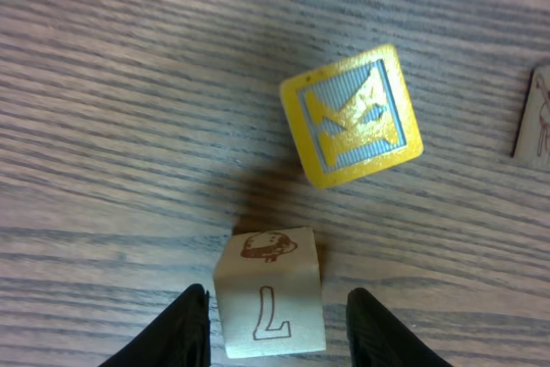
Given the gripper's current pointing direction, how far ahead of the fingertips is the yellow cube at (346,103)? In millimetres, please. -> Roughly 11 mm.
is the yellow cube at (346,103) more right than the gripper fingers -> Yes
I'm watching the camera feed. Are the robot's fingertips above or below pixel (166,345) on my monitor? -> In the image, the robot's fingertips are above pixel (166,345).
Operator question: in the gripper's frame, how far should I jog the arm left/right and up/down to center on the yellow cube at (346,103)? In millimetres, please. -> Go 15 mm right and 55 mm up.
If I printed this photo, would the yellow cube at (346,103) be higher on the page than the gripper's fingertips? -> Yes.
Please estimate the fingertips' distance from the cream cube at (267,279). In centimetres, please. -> That's about 1.1 cm.
